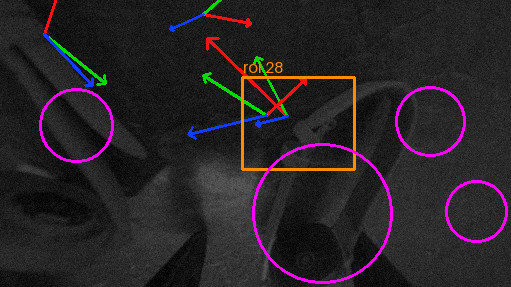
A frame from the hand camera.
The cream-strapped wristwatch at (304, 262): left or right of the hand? Right.
